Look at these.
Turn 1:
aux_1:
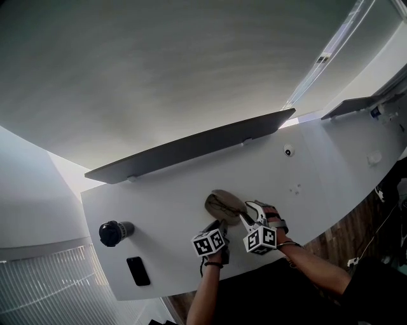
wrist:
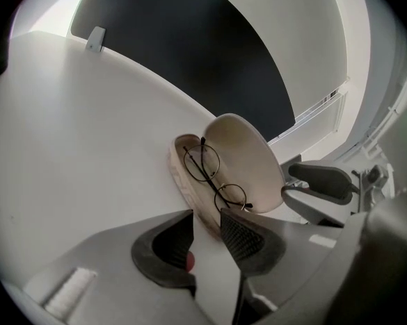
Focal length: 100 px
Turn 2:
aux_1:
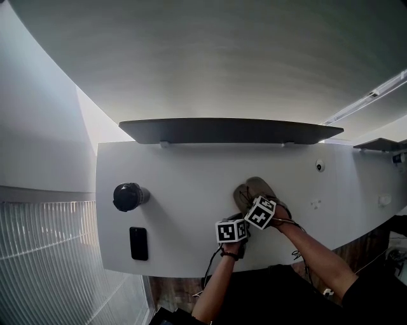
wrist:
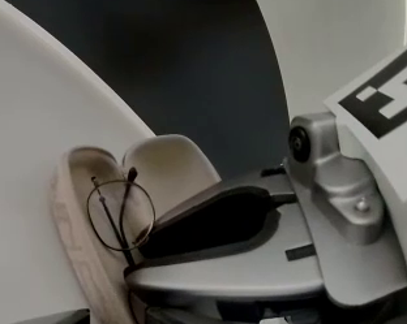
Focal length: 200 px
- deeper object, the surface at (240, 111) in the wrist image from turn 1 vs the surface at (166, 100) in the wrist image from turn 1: surface at (240, 111) in the wrist image from turn 1
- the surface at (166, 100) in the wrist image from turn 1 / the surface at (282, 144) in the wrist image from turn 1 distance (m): 1.035
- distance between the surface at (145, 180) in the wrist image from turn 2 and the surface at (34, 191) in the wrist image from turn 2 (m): 0.092
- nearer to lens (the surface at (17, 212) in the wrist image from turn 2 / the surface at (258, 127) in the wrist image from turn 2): surface at (17, 212) in the wrist image from turn 2
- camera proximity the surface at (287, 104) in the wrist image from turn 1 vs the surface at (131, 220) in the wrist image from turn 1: surface at (131, 220) in the wrist image from turn 1
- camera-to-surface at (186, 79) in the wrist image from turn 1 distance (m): 0.218
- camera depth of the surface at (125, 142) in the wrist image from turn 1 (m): 0.101
